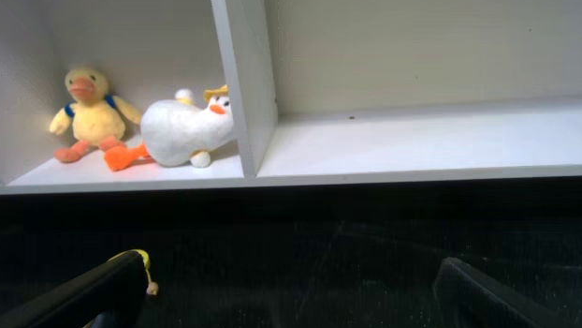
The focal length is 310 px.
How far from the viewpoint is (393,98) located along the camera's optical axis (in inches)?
17.65

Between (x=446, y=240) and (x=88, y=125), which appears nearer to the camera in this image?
(x=446, y=240)

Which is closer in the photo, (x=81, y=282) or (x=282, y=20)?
(x=81, y=282)

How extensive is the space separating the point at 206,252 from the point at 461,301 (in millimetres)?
323

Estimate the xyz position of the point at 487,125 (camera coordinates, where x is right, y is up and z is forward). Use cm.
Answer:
(24.1, 4.8, 37.4)

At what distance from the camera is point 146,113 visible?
35.4 centimetres

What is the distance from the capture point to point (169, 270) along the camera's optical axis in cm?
34.4

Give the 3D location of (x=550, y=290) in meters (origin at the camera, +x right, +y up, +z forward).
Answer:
(0.231, -0.112, 0.270)

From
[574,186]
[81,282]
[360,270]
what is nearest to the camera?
[81,282]

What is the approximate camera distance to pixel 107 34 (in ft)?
1.397

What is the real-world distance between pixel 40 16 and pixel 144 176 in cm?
28.7

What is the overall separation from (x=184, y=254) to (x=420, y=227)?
0.281 meters

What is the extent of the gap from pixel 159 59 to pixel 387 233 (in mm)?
386

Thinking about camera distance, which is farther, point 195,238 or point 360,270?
point 195,238

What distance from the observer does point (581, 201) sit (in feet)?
1.178

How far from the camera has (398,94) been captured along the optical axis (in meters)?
0.444

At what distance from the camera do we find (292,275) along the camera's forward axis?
1.044ft

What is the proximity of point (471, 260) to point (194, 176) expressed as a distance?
302 mm

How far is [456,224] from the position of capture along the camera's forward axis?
0.353 m

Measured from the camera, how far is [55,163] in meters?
0.408

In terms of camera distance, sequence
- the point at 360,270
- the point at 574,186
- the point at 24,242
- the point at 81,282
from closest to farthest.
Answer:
the point at 81,282
the point at 360,270
the point at 574,186
the point at 24,242

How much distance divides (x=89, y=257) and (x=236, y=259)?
0.194 meters

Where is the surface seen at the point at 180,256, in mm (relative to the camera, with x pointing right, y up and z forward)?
(-132, -110, 363)
